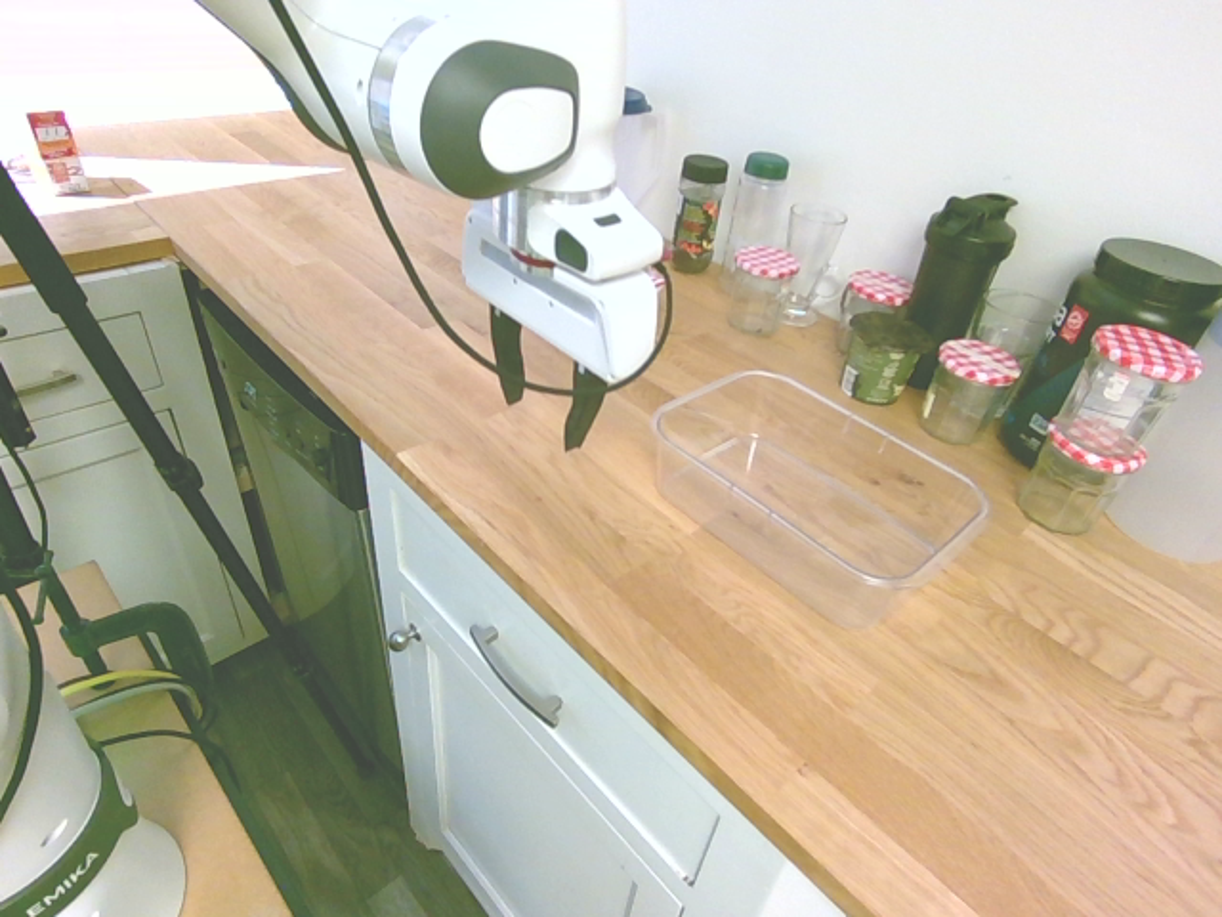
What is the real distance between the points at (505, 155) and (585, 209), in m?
0.104
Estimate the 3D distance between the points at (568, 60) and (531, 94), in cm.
4.2
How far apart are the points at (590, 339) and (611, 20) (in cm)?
20.3
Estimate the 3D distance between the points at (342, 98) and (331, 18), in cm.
4.5
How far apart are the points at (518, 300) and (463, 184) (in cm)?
17.6
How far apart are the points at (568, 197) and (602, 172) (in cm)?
3.0
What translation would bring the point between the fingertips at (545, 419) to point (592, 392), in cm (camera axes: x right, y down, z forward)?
4.5, -1.8, -6.7
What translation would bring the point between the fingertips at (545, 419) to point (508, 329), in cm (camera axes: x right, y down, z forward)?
-2.8, -7.5, -3.1
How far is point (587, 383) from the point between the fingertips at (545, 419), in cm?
9.5
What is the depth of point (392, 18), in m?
0.418
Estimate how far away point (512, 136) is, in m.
0.413
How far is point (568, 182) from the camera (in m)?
0.495
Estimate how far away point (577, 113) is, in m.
0.443
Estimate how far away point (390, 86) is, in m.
0.406
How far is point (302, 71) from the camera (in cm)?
43.4
